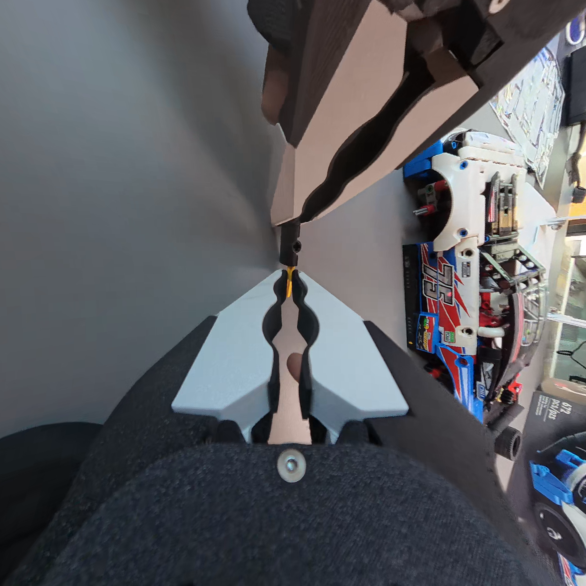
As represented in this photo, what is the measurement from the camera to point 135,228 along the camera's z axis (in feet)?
0.387

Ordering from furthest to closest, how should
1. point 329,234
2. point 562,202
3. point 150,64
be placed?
point 562,202, point 329,234, point 150,64

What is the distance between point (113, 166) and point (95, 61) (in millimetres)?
43

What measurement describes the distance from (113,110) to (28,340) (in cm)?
10.6

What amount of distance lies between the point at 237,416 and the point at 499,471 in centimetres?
51.9

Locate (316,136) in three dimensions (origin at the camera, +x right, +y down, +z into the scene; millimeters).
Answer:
(9, -56, 87)

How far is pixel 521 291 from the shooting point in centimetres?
18.8

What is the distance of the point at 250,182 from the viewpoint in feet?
0.475

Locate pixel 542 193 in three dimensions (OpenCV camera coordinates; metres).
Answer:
(0.378, -0.151, 0.372)

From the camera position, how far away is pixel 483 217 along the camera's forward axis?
192 mm

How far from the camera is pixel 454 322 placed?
20.5cm

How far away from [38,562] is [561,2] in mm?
174

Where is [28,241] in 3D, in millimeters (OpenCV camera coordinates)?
(-107, -21, 100)

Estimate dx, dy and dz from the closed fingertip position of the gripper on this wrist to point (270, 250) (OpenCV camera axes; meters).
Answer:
(-0.014, -0.013, 0.002)

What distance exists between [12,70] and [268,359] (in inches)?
5.75

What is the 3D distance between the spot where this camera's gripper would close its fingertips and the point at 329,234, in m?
0.045

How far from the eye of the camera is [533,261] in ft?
0.705

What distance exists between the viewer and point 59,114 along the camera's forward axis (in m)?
0.101

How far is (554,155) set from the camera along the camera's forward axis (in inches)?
15.08

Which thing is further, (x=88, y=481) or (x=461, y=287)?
(x=461, y=287)

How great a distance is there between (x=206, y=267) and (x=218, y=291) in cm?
1.5

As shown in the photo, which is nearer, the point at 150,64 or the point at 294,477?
the point at 294,477

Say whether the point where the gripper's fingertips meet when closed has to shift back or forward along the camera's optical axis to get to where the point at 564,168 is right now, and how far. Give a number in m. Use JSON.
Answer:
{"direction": "forward", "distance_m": 0.259}

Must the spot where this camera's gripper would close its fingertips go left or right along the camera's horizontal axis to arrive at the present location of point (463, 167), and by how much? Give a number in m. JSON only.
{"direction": "right", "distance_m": 0.126}

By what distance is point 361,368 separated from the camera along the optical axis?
0.075 m

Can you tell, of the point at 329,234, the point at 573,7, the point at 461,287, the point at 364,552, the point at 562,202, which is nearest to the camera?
the point at 364,552

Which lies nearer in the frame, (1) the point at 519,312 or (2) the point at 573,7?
(2) the point at 573,7
